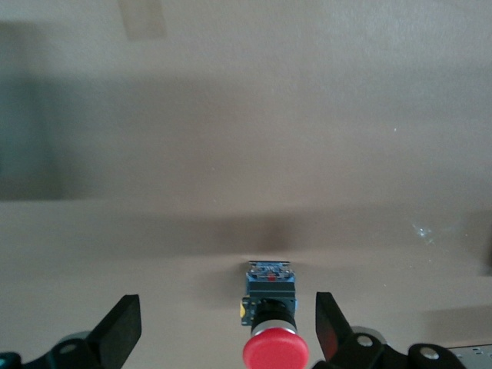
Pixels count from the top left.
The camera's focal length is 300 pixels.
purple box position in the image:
purple box not visible
